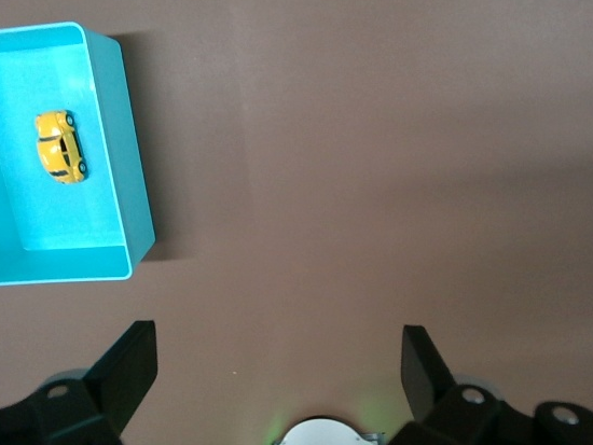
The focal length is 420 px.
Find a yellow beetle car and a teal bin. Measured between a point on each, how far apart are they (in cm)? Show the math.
Yellow beetle car: at (57, 143), depth ≈ 57.7 cm
Teal bin: at (30, 228), depth ≈ 65.4 cm
Gap in the image plane ≈ 15.4 cm
Depth gap = 65.4 - 57.7 = 7.7 cm
Distance = √(gap in the image plane² + depth gap²) = √(15.4² + 7.7²) = 17.2 cm
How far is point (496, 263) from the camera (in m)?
0.619
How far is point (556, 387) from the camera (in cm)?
66.6
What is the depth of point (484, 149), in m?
0.577
